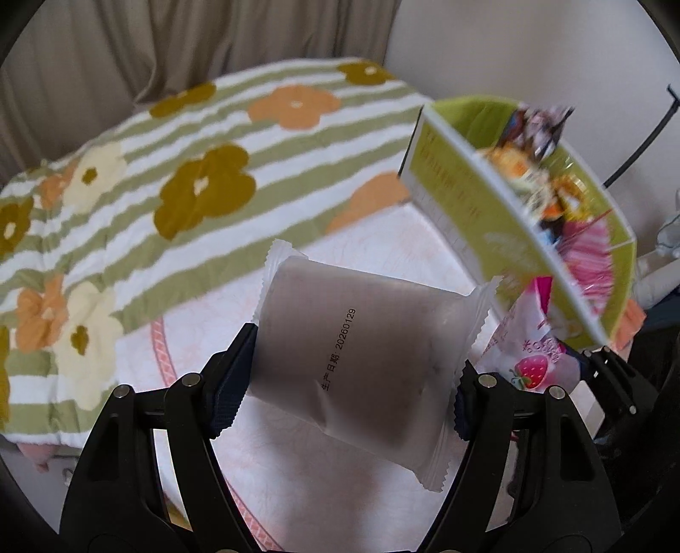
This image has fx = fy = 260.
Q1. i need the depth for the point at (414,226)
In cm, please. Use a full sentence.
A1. The distance between the camera and the point at (414,226) comes out to 31.6cm.

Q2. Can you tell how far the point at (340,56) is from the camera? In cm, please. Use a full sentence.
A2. The camera sees the point at (340,56) at a depth of 107.5cm.

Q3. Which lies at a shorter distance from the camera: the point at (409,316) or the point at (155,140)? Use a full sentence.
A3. Between the point at (409,316) and the point at (155,140), the one closer to the camera is the point at (409,316).

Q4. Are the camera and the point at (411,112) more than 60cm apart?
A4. Yes

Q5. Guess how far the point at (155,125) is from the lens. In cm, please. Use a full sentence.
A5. The depth at the point at (155,125) is 63.9cm.

